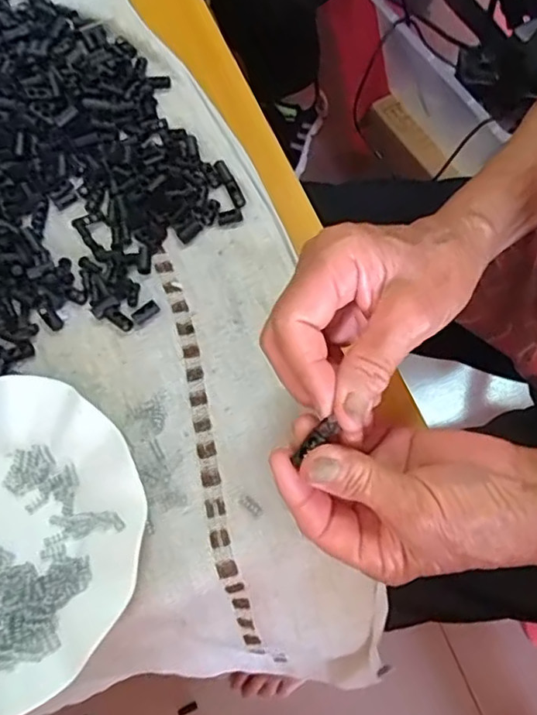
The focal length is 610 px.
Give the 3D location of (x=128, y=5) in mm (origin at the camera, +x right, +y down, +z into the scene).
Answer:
(-111, -293, 532)

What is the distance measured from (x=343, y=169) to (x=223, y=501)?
0.829m

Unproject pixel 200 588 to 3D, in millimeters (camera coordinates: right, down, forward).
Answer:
(-35, 131, 350)

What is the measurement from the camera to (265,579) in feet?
1.163

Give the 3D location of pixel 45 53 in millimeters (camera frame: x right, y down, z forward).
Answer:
(-171, -242, 518)

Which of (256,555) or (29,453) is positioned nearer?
(256,555)

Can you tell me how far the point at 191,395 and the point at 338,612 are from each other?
161 mm

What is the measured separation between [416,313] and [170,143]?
0.278m

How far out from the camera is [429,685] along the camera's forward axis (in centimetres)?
77.0

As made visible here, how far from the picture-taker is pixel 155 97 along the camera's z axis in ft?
1.613

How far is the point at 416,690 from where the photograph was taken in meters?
0.770

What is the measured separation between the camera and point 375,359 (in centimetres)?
27.5

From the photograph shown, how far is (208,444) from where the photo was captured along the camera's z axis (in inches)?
14.95

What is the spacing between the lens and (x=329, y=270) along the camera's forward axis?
0.270m

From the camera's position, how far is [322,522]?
0.290 metres

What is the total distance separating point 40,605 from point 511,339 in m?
0.359

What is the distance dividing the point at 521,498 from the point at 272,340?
0.458ft

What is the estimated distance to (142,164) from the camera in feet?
1.483

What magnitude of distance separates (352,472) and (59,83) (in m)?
0.382
